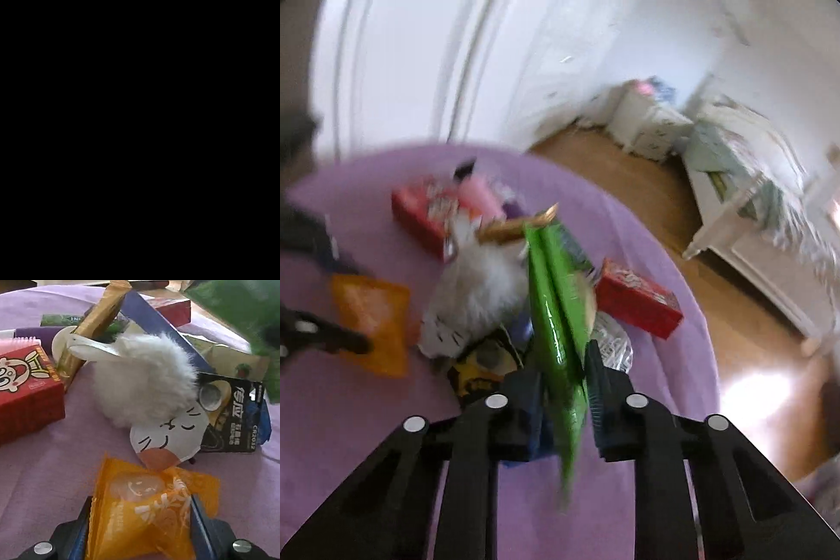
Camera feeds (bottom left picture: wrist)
how far away is the gold wrapper at (97, 328) from the camera in this shot
=> 6.3 inches
Which is nearer to us in this shot, the dark battery pack at (235, 423) or the orange snack packet at (148, 506)?
=> The orange snack packet
The white fluffy toy at (144, 380) width?
=> 2.6 inches
